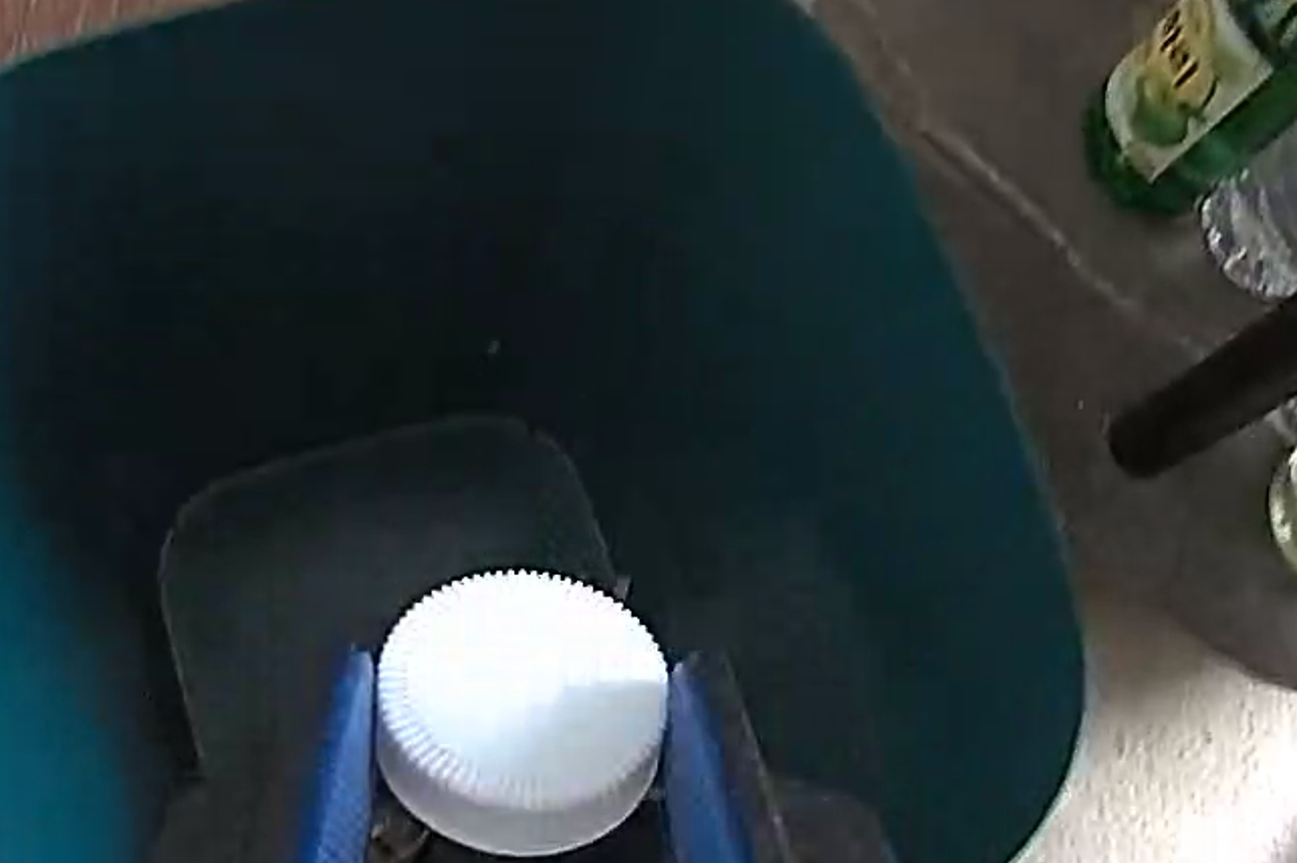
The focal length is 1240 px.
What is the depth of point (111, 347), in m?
0.363
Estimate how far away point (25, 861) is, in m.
0.225
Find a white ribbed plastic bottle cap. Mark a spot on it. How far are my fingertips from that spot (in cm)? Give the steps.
Where the fingertips would meet: pixel (515, 694), depth ≈ 13.1 cm
White ribbed plastic bottle cap: pixel (523, 694), depth ≈ 12.3 cm
Forward = object depth - fingertip depth = 12.3 - 13.1 = -0.8 cm
Right of the fingertips ≈ 0.1 cm
Down from the fingertips ≈ -0.2 cm
Total distance = √(forward² + right² + down²) = √((-0.8)² + 0.1² + (-0.2)²) = 0.8 cm
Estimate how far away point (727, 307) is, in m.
0.361
